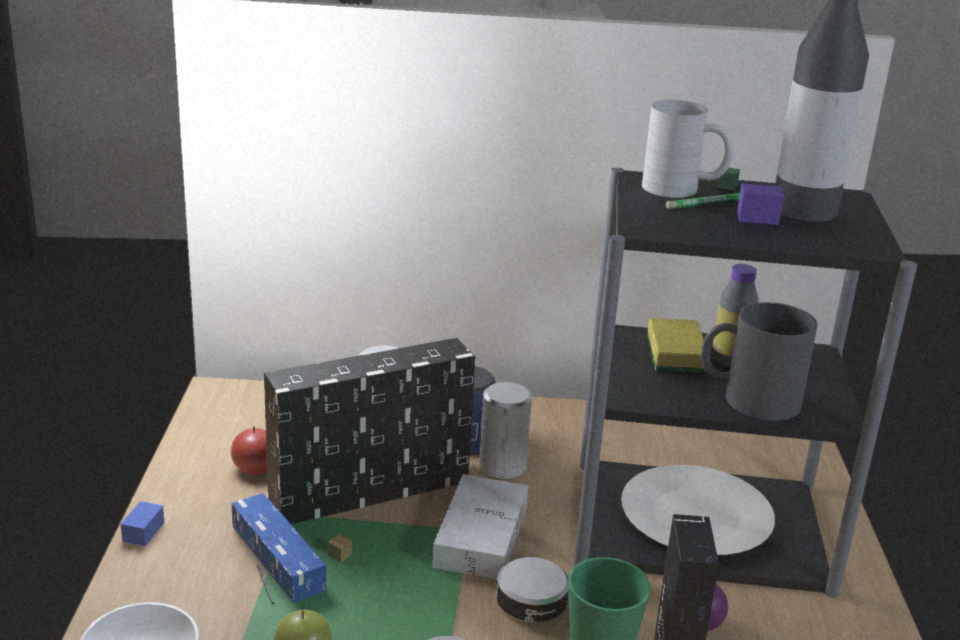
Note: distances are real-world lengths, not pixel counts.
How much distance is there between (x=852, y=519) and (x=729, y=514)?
0.20 metres

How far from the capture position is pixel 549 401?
1.84 metres

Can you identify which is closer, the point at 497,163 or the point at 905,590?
the point at 497,163

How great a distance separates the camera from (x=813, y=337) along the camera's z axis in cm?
134.7

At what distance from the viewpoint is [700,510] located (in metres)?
1.57

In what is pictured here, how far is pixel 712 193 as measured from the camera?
142.2 cm

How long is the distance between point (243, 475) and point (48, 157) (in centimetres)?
321.1

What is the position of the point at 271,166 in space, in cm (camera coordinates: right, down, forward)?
(-30.8, -22.6, 175.4)

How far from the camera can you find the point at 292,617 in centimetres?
128.4

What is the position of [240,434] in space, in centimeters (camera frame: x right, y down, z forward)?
(-32.4, 15.5, 160.7)

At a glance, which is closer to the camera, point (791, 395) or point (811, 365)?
point (791, 395)

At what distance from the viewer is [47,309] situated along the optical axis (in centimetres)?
403.6

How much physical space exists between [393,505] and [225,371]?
1.565ft

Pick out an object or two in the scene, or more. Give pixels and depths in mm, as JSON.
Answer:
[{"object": "pencil", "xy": [702, 200], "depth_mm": 1380}, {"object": "box", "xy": [368, 428], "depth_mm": 1514}]

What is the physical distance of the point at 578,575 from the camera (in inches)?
51.36

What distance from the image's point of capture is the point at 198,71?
1.69m

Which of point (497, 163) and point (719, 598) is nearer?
point (719, 598)

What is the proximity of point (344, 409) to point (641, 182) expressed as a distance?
461mm
